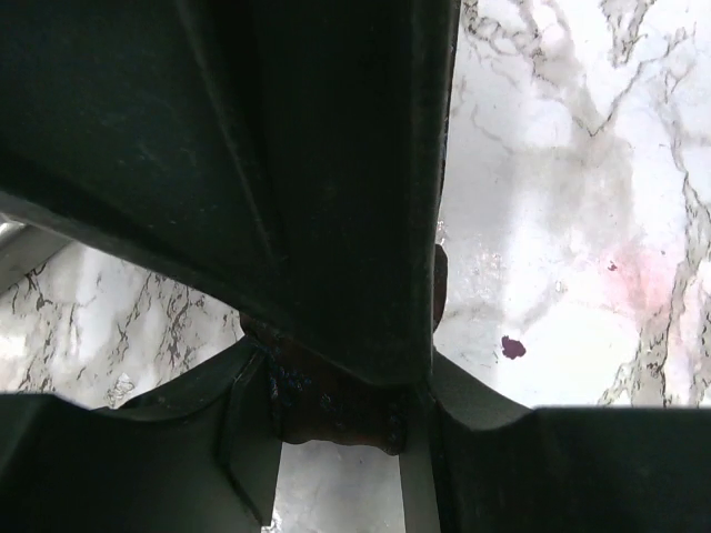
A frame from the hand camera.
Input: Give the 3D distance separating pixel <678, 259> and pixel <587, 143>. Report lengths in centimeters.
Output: 5.6 cm
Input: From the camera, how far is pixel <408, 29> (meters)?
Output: 0.042 m
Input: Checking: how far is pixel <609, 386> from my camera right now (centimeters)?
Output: 15.9 cm
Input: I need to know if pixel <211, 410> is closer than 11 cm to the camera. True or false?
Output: true
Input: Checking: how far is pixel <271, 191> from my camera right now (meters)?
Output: 0.060 m
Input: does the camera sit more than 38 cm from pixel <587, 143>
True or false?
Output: false
